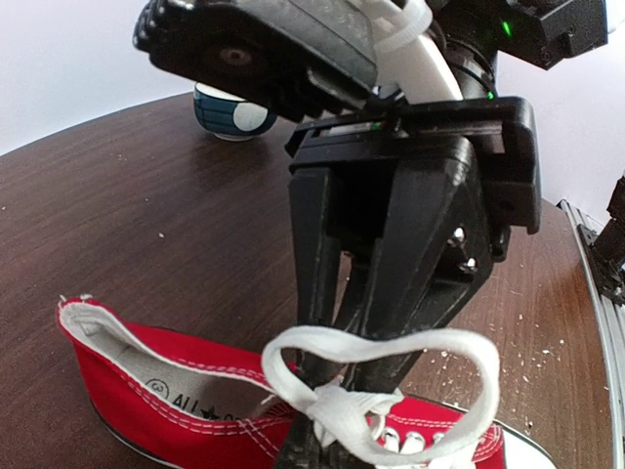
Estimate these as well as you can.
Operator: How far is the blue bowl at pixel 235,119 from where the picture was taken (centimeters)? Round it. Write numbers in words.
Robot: Thirty-four centimetres
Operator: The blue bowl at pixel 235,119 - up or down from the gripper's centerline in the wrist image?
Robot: Up
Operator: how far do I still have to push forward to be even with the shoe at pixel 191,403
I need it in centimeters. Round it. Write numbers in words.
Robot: One centimetre
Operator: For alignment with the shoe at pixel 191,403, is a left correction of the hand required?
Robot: Yes
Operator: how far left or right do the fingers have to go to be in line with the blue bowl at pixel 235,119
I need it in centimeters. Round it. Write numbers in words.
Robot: Left: ten centimetres
